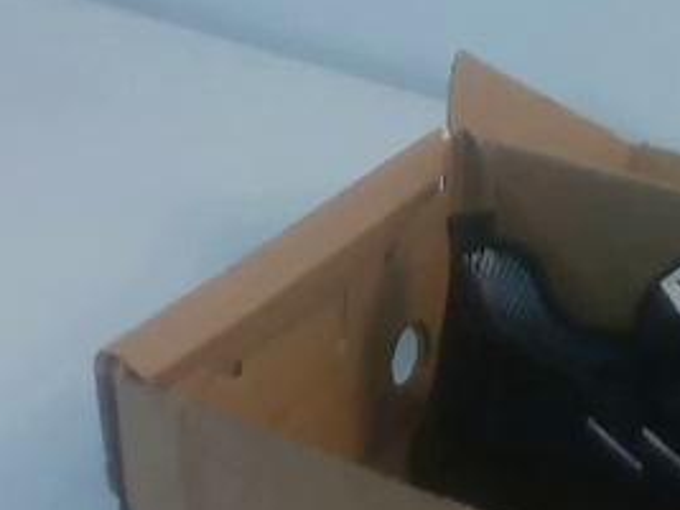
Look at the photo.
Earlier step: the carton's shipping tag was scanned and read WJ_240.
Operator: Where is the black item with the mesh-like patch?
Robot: It is inside the open cardboard box.
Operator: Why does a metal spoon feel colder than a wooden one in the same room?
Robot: Metal conducts heat away from your hand faster than wood does.
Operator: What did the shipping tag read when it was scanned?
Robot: WJ_240
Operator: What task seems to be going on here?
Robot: It looks like something is being packed into or taken out of a cardboard box, though the photo alone doesn't show which.
Operator: Can you estimate how far the spot located at x=678, y=455 is from the spot at x=29, y=337, in millimeters?
Robot: 329 mm
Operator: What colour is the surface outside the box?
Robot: It is a pale bluish white.
Operator: Measured from the camera, is the spot located at x=678, y=455 farther than the spot at x=418, y=98? Answer yes or no.
Robot: No
